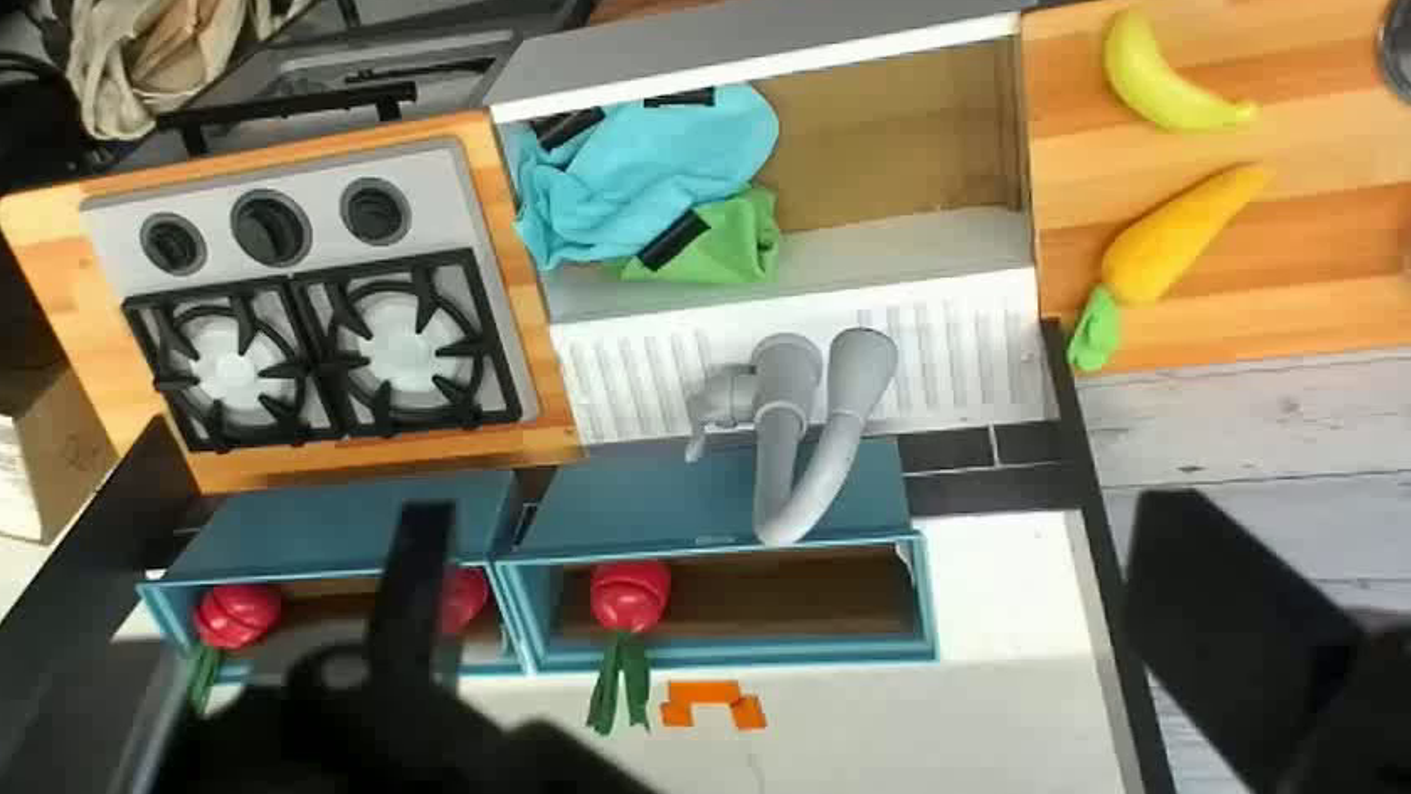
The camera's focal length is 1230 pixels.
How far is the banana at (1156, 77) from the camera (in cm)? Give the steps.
Real size ≈ 8.2 cm
Endpoints: (1105, 36), (1220, 128)
Apparent size = √((1220 − 1105)² + (128 − 36)²) = 147 px
Distance = focal length × real size ÷ apparent size = 1230 × 8.2 ÷ 147 = 68.6 cm
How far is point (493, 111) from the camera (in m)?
0.83
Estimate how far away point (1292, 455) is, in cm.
72.3
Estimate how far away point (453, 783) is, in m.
0.09
